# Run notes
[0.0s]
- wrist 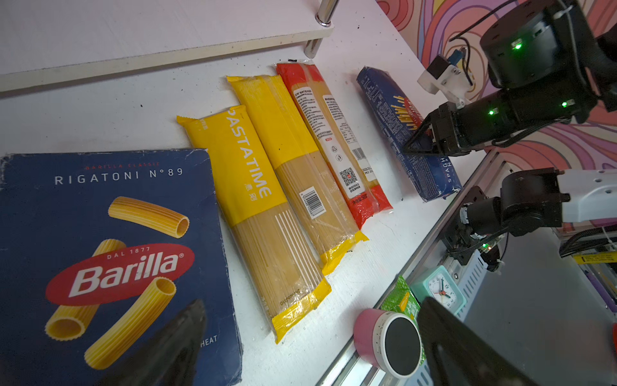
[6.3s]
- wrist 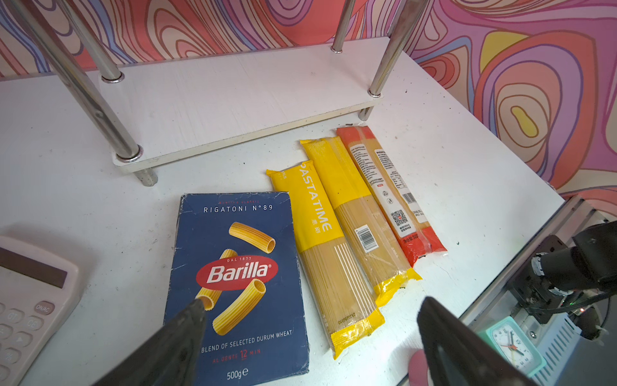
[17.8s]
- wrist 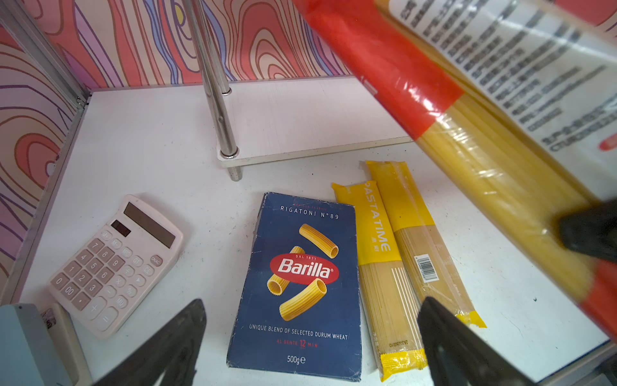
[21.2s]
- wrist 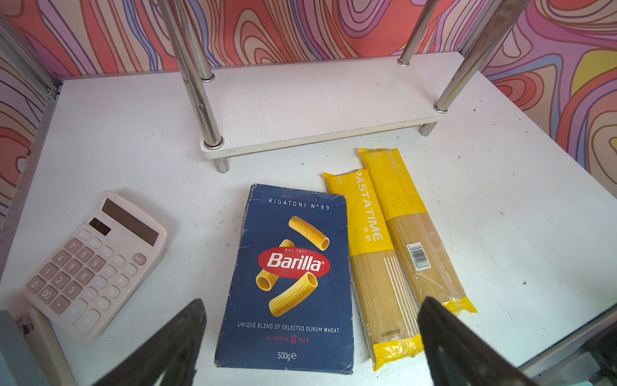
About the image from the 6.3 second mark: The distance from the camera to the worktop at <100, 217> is 31.0 cm.
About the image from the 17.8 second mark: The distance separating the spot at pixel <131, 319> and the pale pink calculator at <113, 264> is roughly 7.3 cm.
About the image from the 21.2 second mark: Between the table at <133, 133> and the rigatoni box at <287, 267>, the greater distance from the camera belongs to the table.
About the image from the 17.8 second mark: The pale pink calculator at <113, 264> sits 29.3 cm from the camera.
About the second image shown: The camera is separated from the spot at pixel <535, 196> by 52.1 cm.
